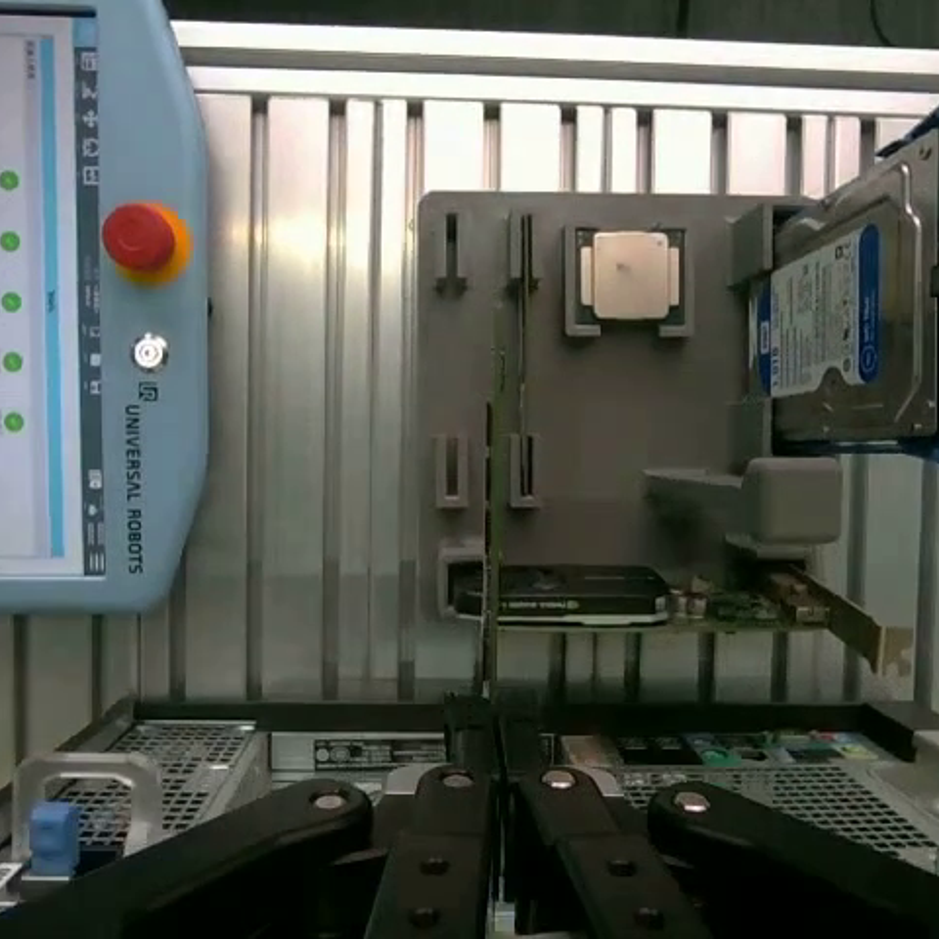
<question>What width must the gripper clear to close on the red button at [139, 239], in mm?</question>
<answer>30 mm</answer>
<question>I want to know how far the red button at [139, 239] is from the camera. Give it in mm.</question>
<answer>335 mm</answer>
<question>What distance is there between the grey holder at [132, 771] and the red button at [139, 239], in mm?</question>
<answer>219 mm</answer>
